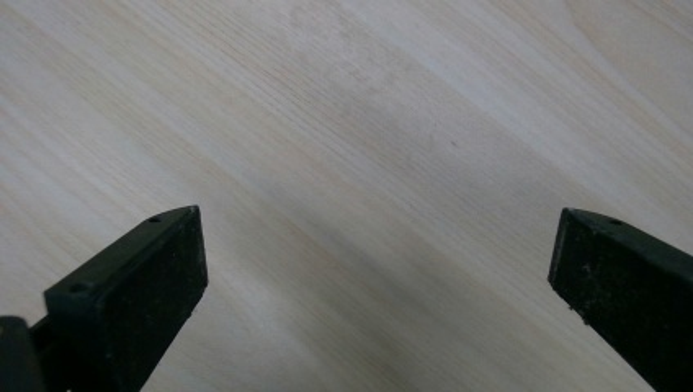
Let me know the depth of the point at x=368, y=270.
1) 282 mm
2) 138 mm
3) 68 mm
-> 2
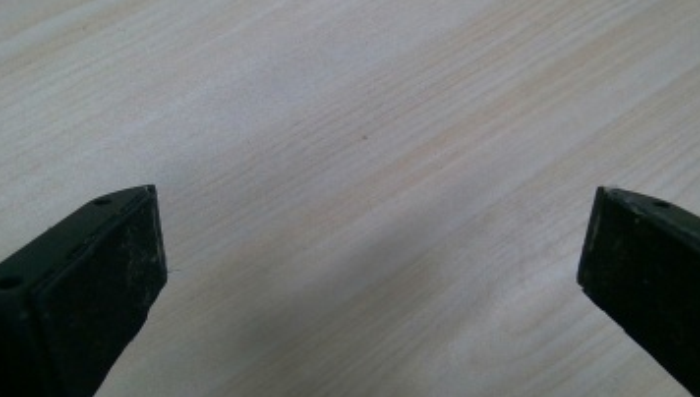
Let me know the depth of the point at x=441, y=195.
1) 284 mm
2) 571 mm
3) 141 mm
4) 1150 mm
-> 3
